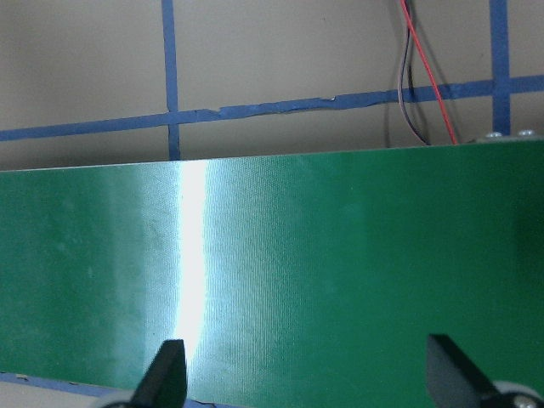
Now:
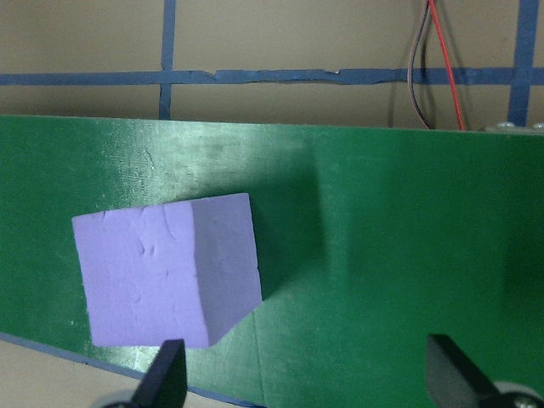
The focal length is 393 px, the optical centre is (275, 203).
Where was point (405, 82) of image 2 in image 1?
[396, 101]
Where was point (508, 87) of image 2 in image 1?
[490, 97]
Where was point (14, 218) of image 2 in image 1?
[45, 266]
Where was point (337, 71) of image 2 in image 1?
[333, 98]
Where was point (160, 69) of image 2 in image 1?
[166, 111]
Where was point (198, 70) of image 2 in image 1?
[202, 109]
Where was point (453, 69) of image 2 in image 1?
[438, 86]
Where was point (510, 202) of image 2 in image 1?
[507, 203]
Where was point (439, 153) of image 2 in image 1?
[439, 166]
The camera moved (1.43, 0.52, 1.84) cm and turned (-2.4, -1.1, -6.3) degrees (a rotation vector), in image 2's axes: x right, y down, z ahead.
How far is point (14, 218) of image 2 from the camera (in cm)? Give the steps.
Match in image 1: (45, 266)
Lens distortion: small
With the camera's turn undone = (45, 266) rotated by (2.4, 1.1, 6.3) degrees = (51, 224)
Shift in x = 51 - 14 = 37 px
Pixels from centre = 51 - 275 = -224 px
Depth = (focal length * move right - pixels from centre * move ahead) / shift = (393 * 1.43 - (-224) * 1.84) / 37 = (561.99 - (-412.16)) / 37 = 974.15 / 37 = 26.3 cm
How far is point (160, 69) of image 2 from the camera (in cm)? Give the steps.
Match in image 1: (166, 111)
Lens distortion: small
With the camera's turn undone = (166, 111) rotated by (2.4, 1.1, 6.3) degrees = (185, 83)
Shift in x = 185 - 160 = 25 px
Pixels from centre = 185 - 275 = -90 px
Depth = (focal length * move right - pixels from centre * move ahead) / shift = (393 * 1.43 - (-90) * 1.84) / 25 = (561.99 - (-165.6)) / 25 = 727.59 / 25 = 29.1 cm
